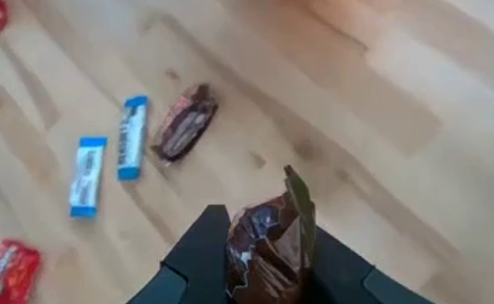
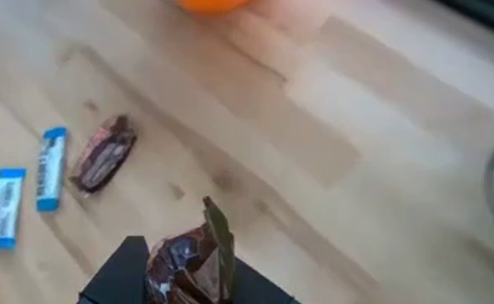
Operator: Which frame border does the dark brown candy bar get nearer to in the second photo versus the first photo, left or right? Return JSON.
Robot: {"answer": "left"}
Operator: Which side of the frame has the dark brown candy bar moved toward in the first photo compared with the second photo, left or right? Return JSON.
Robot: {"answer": "right"}
